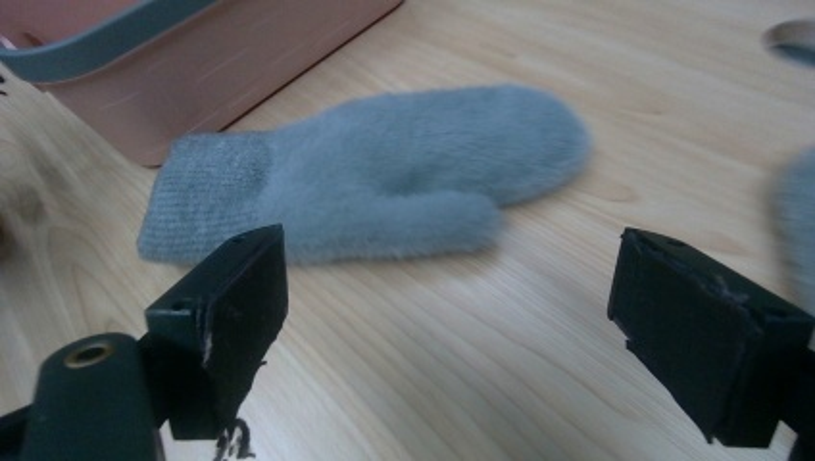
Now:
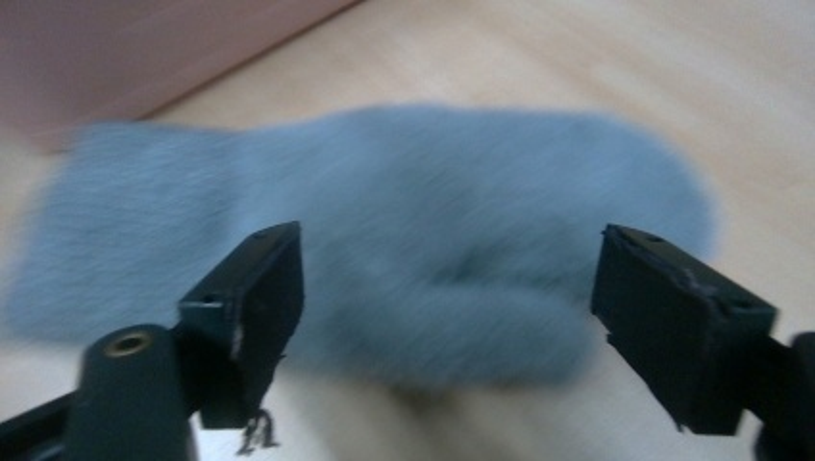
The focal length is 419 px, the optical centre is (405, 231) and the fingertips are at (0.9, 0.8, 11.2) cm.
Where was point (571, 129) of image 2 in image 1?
[483, 95]
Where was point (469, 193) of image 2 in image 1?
[408, 139]
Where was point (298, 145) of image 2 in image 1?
[307, 131]
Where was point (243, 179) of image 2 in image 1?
[270, 154]
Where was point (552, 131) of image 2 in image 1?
[464, 97]
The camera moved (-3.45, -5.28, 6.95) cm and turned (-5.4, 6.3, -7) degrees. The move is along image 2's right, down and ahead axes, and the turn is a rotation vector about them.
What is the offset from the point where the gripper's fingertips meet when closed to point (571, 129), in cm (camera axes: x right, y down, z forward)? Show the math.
Match in image 1: (483, 95)
Lens distortion: small
Corrected for the turn = (483, 95) rotated by (5.4, -6.3, 7) degrees = (457, 61)
Parallax in x = 457 - 571 = -114 px
Pixels from centre = 457 - 405 = 52 px
Depth = (focal length * move right - pixels from centre * move ahead) / parallax = (419 * (-3.45) - 52 * 6.95) / (-114) = (-1445.55 - 361.4) / (-114) = -1806.95 / (-114) = 15.9 cm
Right of the camera = (x - centre x) * depth / focal length = (571 - 405) * 15.9 / 419 = 6.3 cm
Down from the camera = (y - centre y) * depth / focal length = (129 - 231) * 15.9 / 419 = -3.9 cm
From the fingertips = (right, down, depth) - fingertips = (6.3, -3.9, 15.9) - (0.9, 0.8, 11.2) = (5.4, -4.7, 4.7) cm
Would closing now pinch that exact spot? no
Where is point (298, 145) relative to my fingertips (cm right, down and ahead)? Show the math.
Match in image 1: (307, 131)
Lens distortion: small
Corrected for the turn = (307, 131) rotated by (5.4, -6.3, 7) degrees = (270, 69)
Parallax in y = 69 - 145 = -76 px
Pixels from centre = 69 - 231 = -162 px
Depth = (focal length * move down - pixels from centre * move ahead) / parallax = (419 * (-5.28) - (-162) * 6.95) / (-76) = (-2212.32 - (-1125.9)) / (-76) = -1086.42 / (-76) = 14.3 cm
Right of the camera = (x - centre x) * depth / focal length = (298 - 405) * 14.3 / 419 = -3.7 cm
Down from the camera = (y - centre y) * depth / focal length = (145 - 231) * 14.3 / 419 = -2.9 cm
From the fingertips = (right, down, depth) - fingertips = (-3.7, -2.9, 14.3) - (0.9, 0.8, 11.2) = (-4.6, -3.7, 3.1) cm
Would closing now pinch that exact spot? no
